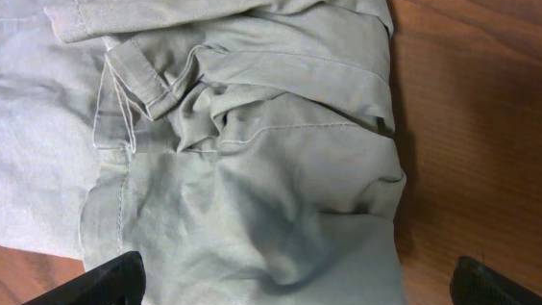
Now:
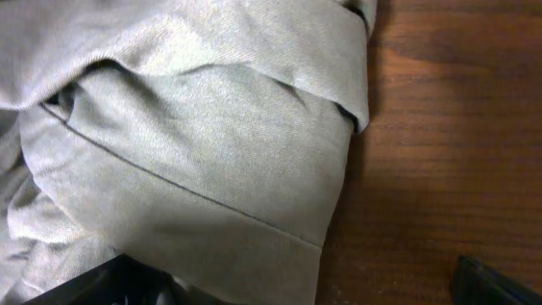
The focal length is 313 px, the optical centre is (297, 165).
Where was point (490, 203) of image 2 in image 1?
[523, 136]
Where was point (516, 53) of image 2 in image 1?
out of view
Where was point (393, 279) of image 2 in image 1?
[454, 162]
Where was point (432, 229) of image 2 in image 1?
[486, 141]
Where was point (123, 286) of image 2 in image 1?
on the gripper
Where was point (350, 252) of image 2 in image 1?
[433, 142]
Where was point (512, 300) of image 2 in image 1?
on the gripper
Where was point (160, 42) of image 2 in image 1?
out of view
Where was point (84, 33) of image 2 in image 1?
out of view
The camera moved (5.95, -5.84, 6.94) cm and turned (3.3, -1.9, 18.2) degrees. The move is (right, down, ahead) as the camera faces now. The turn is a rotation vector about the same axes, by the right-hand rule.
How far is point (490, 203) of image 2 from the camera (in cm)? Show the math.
Match in image 1: (523, 136)
Lens distortion: small
Corrected for the turn = (523, 136) rotated by (-3.3, 1.9, -18.2) degrees = (519, 82)
Parallax in y = 82 - 203 = -121 px
Pixels from centre = 82 - 165 = -83 px
Depth = (focal length * move down - pixels from centre * move ahead) / parallax = (313 * (-5.84) - (-83) * 6.94) / (-121) = (-1827.92 - (-576.02)) / (-121) = -1251.9 / (-121) = 10.3 cm
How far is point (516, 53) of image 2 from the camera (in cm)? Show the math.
Match in image 1: out of view, so can't triangulate
Depth by eye ~ 10.6 cm
